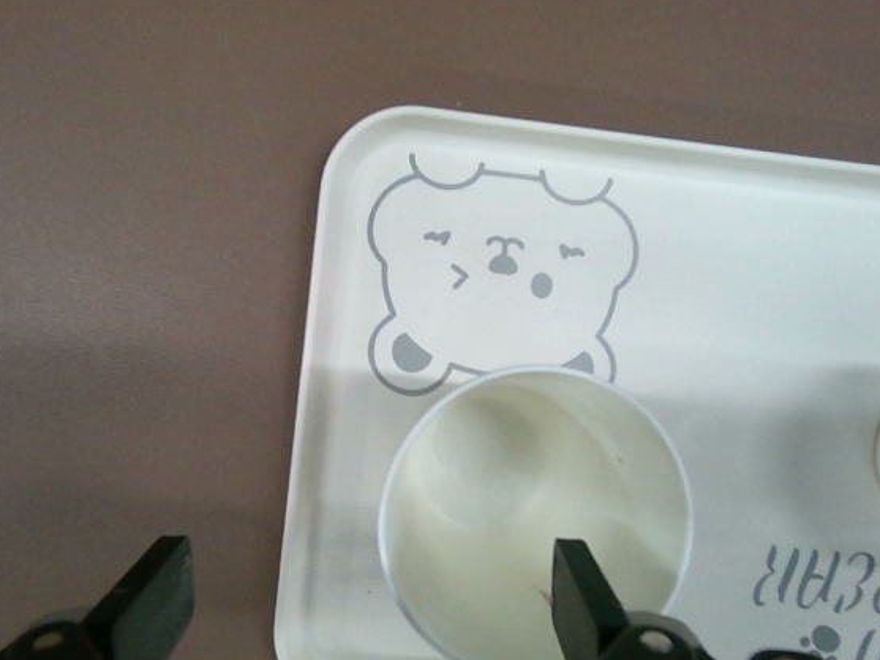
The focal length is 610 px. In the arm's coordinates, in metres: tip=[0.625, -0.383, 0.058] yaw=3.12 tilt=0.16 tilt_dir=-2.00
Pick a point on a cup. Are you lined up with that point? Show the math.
Cup: at (530, 457)
Going straight down, the gripper lands at: (372, 520)
Offset right in the picture ≈ 0.060 m
Offset up in the picture ≈ 0.022 m
Picture right, in the arm's axes = (cos(yaw), sin(yaw)) = (cos(3.12), sin(3.12)) = (-1.000, 0.022)
Picture up, in the arm's axes = (-sin(yaw), cos(yaw)) = (-0.022, -1.000)
Move = offset right × picture right + offset up × picture up = 0.060 × (-1.000, 0.022) + 0.022 × (-0.022, -1.000) = (-0.060, -0.021) m
New position = tip + move = (0.625, -0.383) + (-0.060, -0.021) = (0.565, -0.404) m
Distance to move = √((-0.060)² + (-0.021)²) = 0.064 m
Lined up (within 0.02 m)? 0.064 ≥ 0.02, so no
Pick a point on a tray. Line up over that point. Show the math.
Tray: at (730, 283)
Going straight down, the gripper lands at: (372, 520)
Offset right in the picture ≈ 0.140 m
Offset up in the picture ≈ 0.088 m
Picture right, in the arm's axes = (cos(yaw), sin(yaw)) = (cos(3.12), sin(3.12)) = (-1.000, 0.022)
Picture up, in the arm's axes = (-sin(yaw), cos(yaw)) = (-0.022, -1.000)
Move = offset right × picture right + offset up × picture up = 0.140 × (-1.000, 0.022) + 0.088 × (-0.022, -1.000) = (-0.142, -0.085) m
New position = tip + move = (0.625, -0.383) + (-0.142, -0.085) = (0.483, -0.468) m
Distance to move = √((-0.142)² + (-0.085)²) = 0.165 m
Already lined up (within 0.02 m)? 0.165 ≥ 0.02, so no
